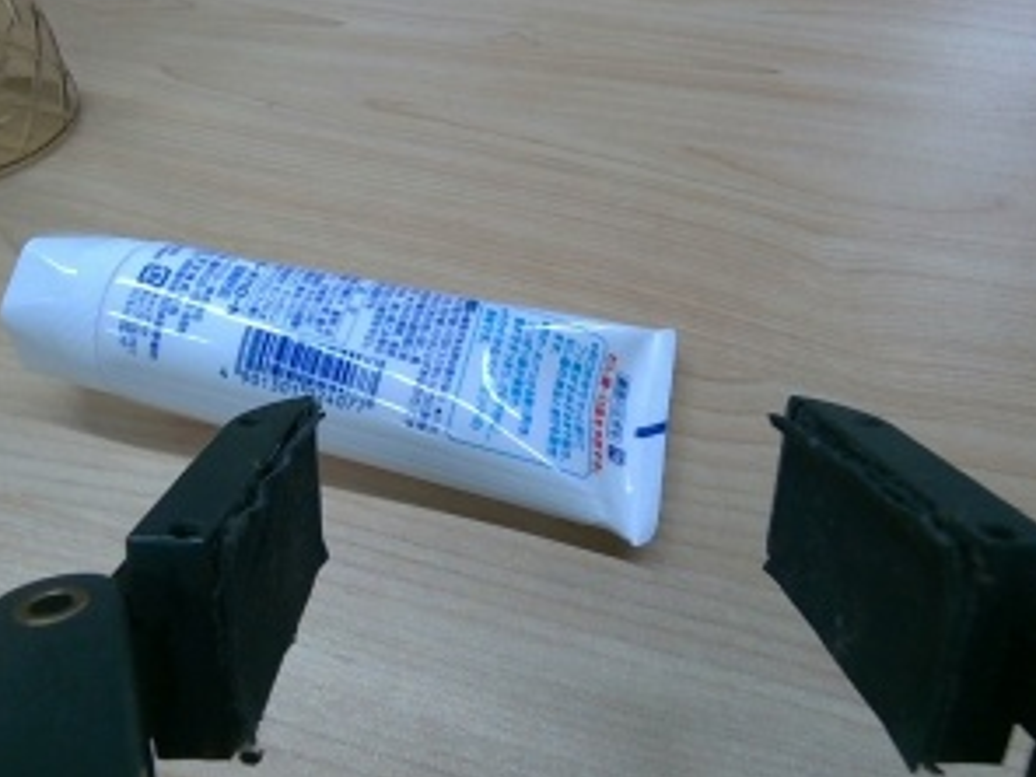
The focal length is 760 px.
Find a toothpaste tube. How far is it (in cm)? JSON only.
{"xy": [355, 376], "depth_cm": 16.5}
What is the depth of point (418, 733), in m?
0.145
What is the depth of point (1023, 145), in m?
0.249
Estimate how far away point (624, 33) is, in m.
0.303
